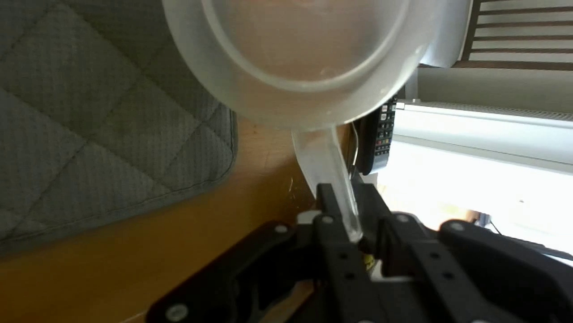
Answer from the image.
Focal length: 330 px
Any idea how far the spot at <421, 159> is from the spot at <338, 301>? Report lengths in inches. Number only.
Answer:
60.8
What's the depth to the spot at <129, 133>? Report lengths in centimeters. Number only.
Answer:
21.3
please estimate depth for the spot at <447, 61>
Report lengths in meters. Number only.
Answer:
1.590
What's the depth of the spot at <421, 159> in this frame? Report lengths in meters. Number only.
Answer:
1.501
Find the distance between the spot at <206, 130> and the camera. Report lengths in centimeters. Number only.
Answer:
25.2
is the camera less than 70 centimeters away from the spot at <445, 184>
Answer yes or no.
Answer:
No
